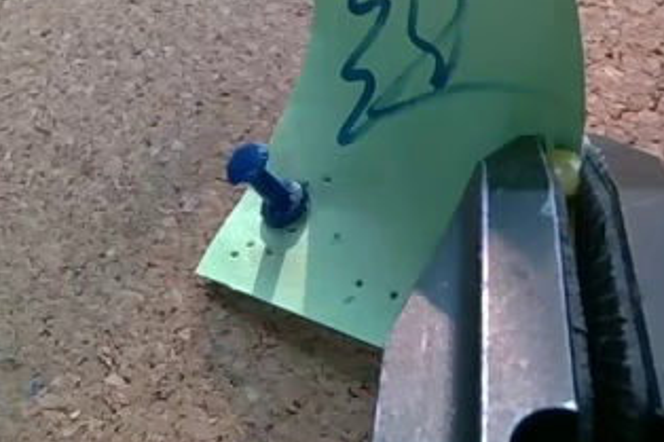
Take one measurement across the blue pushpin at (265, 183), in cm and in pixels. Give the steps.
Physical size ≈ 1.4 cm
Edges: (235, 149), (298, 220)
Size in the image = √((298 - 235)² + (220 - 149)²) = 95 px
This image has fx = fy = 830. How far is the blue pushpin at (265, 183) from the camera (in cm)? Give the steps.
Depth = focal length × physical size / size in the image = 830 × 1.4 / 95 = 12.2 cm
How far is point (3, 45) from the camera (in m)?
0.16
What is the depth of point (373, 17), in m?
0.12
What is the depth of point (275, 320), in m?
0.11
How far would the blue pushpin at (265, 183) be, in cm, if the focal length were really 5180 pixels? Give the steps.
Depth = focal length × physical size / size in the image = 5180 × 1.4 / 95 = 76.3 cm
